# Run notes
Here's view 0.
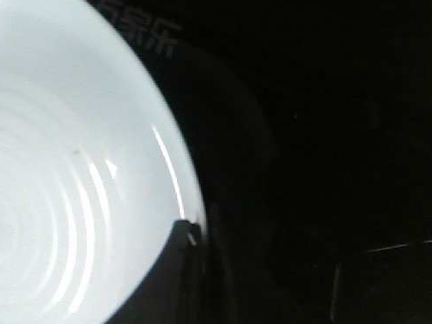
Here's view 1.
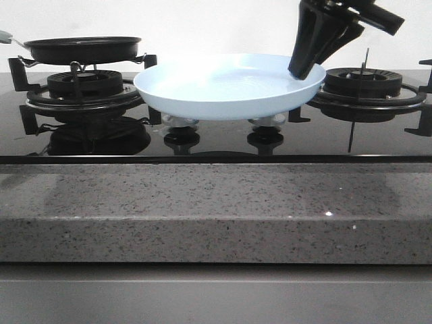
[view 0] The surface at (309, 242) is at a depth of 18 cm.
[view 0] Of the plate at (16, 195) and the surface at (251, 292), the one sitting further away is the plate at (16, 195).
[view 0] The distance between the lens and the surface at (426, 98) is 16 cm.
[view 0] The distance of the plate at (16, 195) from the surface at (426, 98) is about 15 cm.
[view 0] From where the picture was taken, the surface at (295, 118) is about 17 cm away.
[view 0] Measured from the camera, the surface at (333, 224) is 18 cm away.
